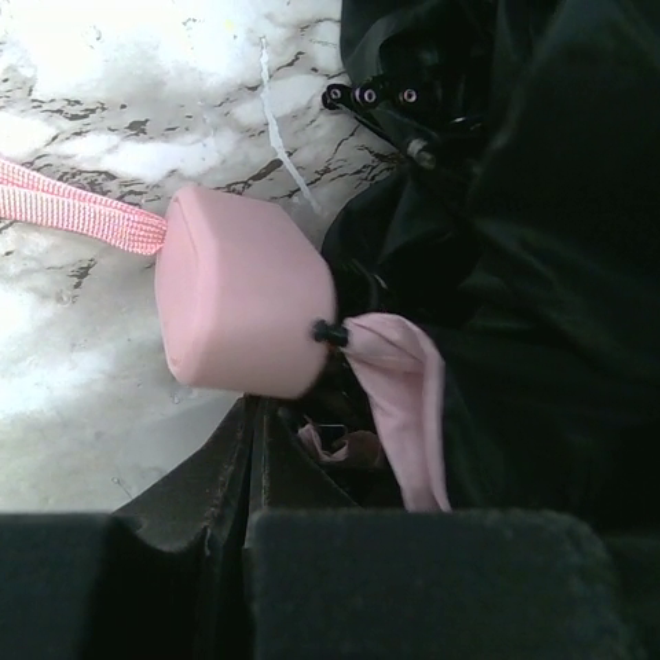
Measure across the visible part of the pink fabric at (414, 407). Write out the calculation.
Physical span ≈ 1.5 cm
Opposite edges: (375, 424), (442, 397)
Span in the image = sqrt((442 - 375)^2 + (424 - 397)^2) = 72 px
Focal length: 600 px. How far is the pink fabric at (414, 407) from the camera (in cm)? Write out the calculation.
Distance from the camera = focal length * physical span / span in the image = 600 * 1.5 / 72 = 12.5 cm
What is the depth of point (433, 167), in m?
0.137
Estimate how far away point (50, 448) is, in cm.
14.1
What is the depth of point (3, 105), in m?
0.128
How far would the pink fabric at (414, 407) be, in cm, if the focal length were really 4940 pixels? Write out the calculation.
Distance from the camera = focal length * physical span / span in the image = 4940 * 1.5 / 72 = 102.9 cm
